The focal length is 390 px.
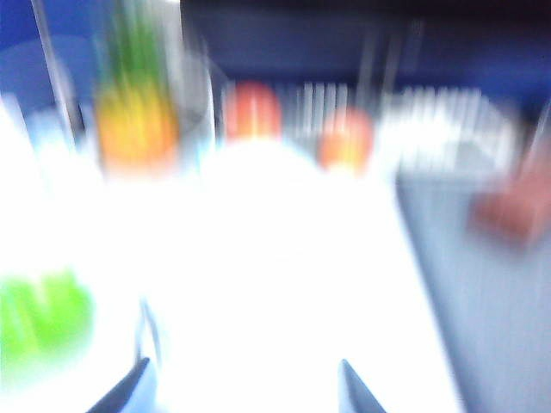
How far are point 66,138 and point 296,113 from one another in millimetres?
309

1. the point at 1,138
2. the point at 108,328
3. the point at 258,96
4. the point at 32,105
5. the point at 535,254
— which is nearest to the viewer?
the point at 108,328

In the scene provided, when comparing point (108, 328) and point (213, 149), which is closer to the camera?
point (108, 328)

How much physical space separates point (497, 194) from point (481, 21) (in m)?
0.290

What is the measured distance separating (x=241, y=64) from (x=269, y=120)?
22.4 cm

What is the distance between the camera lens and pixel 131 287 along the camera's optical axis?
327 mm

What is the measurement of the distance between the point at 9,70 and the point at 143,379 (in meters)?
0.643

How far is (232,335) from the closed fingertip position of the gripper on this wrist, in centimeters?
20.9

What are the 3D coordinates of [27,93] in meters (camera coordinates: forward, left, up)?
(0.579, 0.376, 0.169)

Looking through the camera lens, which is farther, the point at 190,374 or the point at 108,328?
the point at 108,328

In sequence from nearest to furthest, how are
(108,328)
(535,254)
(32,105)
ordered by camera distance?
(108,328) < (535,254) < (32,105)

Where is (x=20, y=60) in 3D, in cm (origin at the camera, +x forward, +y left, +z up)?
(57.4, 38.5, 21.6)

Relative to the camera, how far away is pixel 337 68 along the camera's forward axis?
0.689 m

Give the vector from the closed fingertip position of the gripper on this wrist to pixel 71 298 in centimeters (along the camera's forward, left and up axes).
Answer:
(16.3, 13.0, -2.2)

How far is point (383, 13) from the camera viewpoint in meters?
0.516

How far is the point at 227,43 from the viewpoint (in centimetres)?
64.0

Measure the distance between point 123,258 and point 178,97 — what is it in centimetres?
26.0

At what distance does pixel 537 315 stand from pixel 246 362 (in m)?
0.226

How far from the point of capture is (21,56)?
0.574 meters

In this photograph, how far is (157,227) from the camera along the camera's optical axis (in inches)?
15.68

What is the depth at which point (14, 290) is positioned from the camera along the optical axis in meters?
0.246

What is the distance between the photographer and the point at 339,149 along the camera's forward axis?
492mm

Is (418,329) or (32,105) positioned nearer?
(418,329)

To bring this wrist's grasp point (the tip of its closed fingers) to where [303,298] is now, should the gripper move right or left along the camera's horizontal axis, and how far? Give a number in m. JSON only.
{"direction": "right", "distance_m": 0.027}

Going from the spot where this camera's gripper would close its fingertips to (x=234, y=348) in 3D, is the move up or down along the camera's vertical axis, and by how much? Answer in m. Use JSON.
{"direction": "down", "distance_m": 0.065}

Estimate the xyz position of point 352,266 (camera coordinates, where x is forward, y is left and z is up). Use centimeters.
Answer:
(36.7, -6.6, -5.5)

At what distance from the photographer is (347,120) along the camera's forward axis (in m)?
0.492
